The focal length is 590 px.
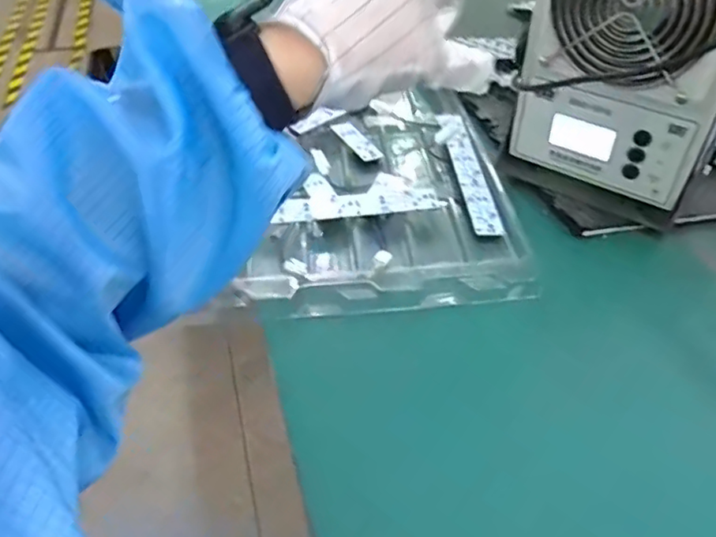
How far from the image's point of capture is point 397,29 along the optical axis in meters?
0.286

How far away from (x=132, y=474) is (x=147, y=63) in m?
1.082

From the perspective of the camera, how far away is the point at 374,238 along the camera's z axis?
0.506 meters

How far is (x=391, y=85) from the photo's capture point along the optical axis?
0.987ft

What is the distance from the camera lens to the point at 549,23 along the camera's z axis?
0.457 metres

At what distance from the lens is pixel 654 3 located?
15.88 inches

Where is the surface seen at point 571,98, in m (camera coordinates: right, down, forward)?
(0.179, -0.142, 0.495)

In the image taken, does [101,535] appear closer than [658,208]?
No

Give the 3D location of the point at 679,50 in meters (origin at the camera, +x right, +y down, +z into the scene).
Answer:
(0.223, -0.152, 0.412)

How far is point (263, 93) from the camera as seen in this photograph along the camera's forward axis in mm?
299

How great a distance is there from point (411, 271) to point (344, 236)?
0.240 feet

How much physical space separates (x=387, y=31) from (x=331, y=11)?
29mm

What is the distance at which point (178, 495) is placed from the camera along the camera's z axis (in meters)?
1.129

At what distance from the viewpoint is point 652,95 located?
0.435 metres

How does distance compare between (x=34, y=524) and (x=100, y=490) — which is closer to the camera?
(x=34, y=524)

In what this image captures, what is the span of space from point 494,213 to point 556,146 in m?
0.086

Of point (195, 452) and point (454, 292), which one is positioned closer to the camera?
point (454, 292)

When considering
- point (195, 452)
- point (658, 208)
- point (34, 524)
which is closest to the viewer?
point (34, 524)

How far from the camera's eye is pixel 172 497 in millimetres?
1127

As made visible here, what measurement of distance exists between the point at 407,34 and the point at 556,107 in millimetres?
261

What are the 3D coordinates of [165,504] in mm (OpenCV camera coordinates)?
(-363, 444, 1118)

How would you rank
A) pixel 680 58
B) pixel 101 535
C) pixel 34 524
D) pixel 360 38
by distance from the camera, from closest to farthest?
1. pixel 34 524
2. pixel 360 38
3. pixel 680 58
4. pixel 101 535

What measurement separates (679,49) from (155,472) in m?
1.115
